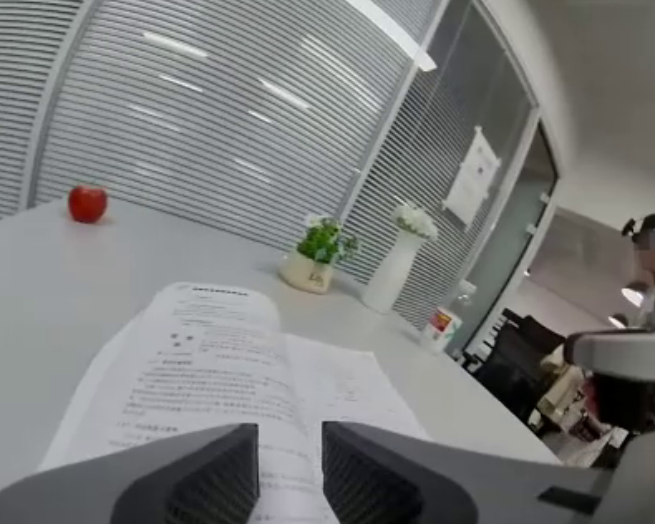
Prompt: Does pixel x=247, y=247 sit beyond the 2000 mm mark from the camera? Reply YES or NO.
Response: NO

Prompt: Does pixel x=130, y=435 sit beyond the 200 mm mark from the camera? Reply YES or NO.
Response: NO

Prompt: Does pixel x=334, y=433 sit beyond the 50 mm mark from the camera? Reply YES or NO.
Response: YES

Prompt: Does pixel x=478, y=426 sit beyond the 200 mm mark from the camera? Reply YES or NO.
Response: YES

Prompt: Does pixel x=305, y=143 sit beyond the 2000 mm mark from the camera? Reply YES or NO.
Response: NO

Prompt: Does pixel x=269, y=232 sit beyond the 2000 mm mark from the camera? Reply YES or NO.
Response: NO

